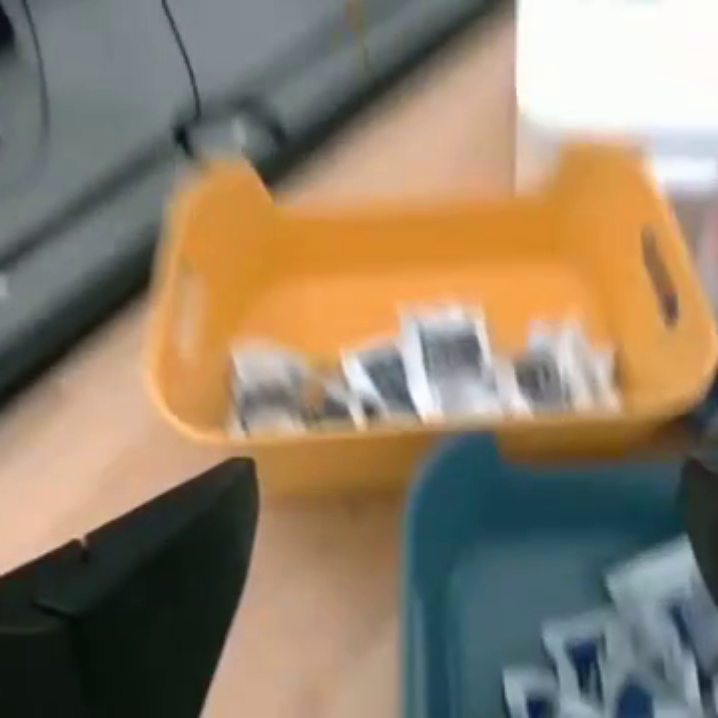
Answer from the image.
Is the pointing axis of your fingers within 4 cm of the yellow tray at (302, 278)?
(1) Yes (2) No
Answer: (2)
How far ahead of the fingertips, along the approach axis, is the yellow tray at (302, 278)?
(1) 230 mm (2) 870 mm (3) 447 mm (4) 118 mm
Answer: (1)
